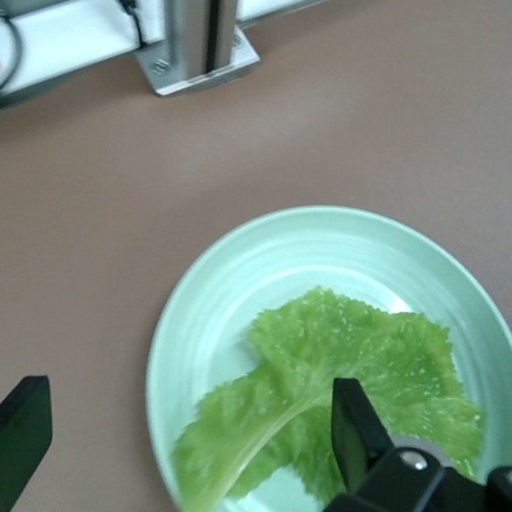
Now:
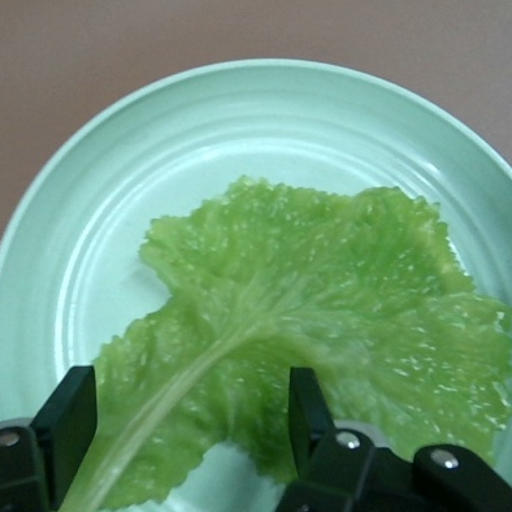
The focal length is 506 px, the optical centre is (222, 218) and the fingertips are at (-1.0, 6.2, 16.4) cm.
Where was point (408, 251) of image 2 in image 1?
[423, 357]
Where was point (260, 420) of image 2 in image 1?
[312, 457]
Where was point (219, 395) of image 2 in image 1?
[289, 438]
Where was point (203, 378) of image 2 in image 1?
[284, 427]
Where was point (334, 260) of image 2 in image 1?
[374, 360]
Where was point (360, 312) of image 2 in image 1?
[387, 398]
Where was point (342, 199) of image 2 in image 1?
[383, 314]
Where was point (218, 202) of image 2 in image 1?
[299, 302]
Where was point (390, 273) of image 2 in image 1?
[409, 371]
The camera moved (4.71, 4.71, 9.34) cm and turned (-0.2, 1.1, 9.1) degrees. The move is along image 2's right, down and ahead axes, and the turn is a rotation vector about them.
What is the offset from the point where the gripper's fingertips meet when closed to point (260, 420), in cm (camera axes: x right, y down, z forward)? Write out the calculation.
In image 1: (312, 457)
Lens distortion: small
With the camera's turn undone = (312, 457) rotated by (0.2, -1.1, -9.1) degrees = (338, 438)
Parallax in x = 338 - 260 = 78 px
Pixels from centre = 338 - 222 = 116 px
Depth = (focal length * move right - pixels from centre * move ahead) / parallax = (506 * 4.71 - 116 * 9.34) / 78 = (2383.26 - 1083.44) / 78 = 1299.82 / 78 = 16.7 cm
Right of the camera = (x - centre x) * depth / focal length = (260 - 222) * 16.7 / 506 = 1.3 cm
Down from the camera = (y - centre y) * depth / focal length = (420 - 218) * 16.7 / 506 = 6.7 cm
From the fingertips = (right, down, depth) - fingertips = (1.3, 6.7, 16.7) - (-1.0, 6.2, 16.4) = (2.3, 0.5, 0.3) cm
Would the fingertips close on that exact spot? maybe
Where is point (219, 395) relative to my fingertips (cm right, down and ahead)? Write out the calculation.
In image 1: (289, 438)
Lens distortion: small
With the camera's turn undone = (289, 438) rotated by (0.2, -1.1, -9.1) degrees = (313, 423)
Parallax in x = 313 - 219 = 94 px
Pixels from centre = 313 - 222 = 91 px
Depth = (focal length * move right - pixels from centre * move ahead) / parallax = (506 * 4.71 - 91 * 9.34) / 94 = (2383.26 - 849.94) / 94 = 1533.32 / 94 = 16.3 cm
Right of the camera = (x - centre x) * depth / focal length = (219 - 222) * 16.3 / 506 = -0.1 cm
Down from the camera = (y - centre y) * depth / focal length = (395 - 218) * 16.3 / 506 = 5.7 cm
From the fingertips = (right, down, depth) - fingertips = (-0.1, 5.7, 16.3) - (-1.0, 6.2, 16.4) = (0.9, -0.5, -0.1) cm
Would the fingertips close on that exact spot? yes
